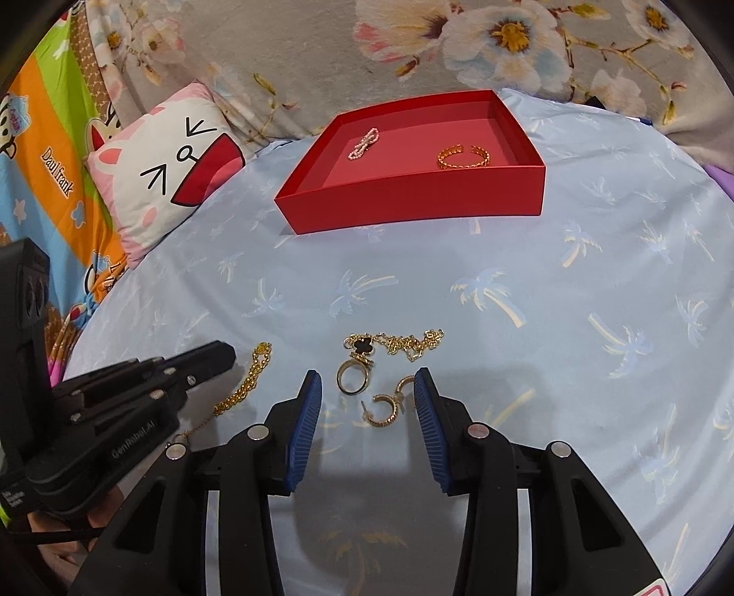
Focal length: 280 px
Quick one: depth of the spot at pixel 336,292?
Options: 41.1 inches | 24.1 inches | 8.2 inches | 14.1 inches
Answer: 8.2 inches
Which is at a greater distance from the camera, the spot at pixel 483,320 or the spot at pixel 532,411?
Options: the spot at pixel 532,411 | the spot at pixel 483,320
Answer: the spot at pixel 483,320
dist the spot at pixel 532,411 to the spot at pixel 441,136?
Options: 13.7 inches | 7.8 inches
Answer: 13.7 inches
